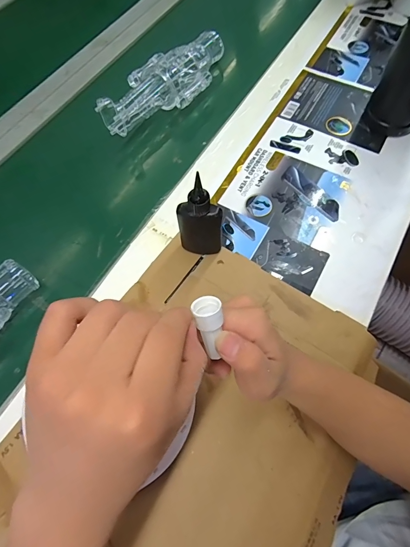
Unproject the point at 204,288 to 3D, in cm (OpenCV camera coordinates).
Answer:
(0.0, 2.1, 42.3)

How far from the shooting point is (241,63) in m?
1.140

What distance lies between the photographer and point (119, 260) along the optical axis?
450 millimetres

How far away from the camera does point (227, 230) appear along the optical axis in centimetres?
46.6

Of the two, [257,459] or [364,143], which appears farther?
[364,143]

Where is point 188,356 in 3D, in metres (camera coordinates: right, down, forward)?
(-0.010, 0.052, 0.195)

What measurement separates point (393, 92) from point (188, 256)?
0.409 m

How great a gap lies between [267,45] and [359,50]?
0.624 m

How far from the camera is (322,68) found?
0.614m

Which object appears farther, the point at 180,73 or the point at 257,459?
the point at 180,73

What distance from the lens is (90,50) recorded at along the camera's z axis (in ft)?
2.192

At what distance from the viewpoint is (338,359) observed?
1.233 feet

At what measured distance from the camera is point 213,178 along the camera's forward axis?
502 millimetres

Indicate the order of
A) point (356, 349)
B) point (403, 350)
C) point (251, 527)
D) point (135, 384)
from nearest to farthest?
point (135, 384)
point (251, 527)
point (356, 349)
point (403, 350)

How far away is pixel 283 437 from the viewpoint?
1.141 feet

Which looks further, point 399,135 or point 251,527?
point 399,135

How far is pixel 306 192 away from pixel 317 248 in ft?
0.321

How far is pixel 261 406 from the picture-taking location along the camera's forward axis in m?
0.359

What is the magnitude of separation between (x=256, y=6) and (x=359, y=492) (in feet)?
4.432

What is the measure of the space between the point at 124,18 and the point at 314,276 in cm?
72.1

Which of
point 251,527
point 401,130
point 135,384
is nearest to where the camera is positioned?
point 135,384

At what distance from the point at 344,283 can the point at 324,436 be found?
0.195 m

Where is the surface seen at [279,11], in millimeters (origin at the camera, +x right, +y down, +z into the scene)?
(248, -878, 1040)
